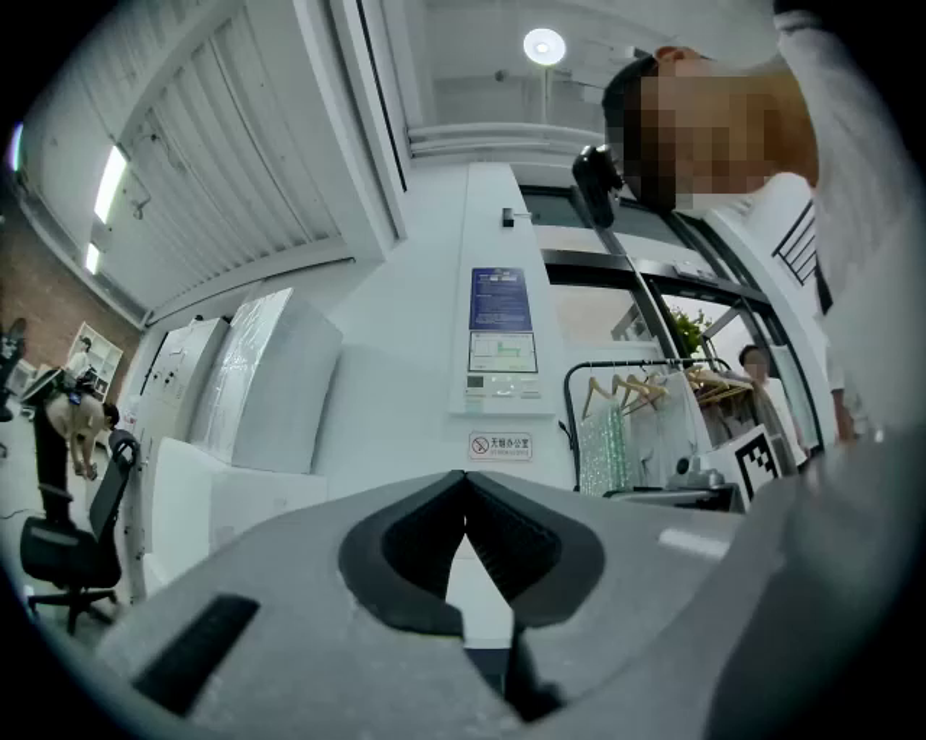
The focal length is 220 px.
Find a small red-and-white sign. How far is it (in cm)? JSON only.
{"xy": [498, 445], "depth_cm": 83.3}
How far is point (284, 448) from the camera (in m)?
0.64
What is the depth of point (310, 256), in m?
1.45
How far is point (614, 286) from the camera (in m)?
1.65
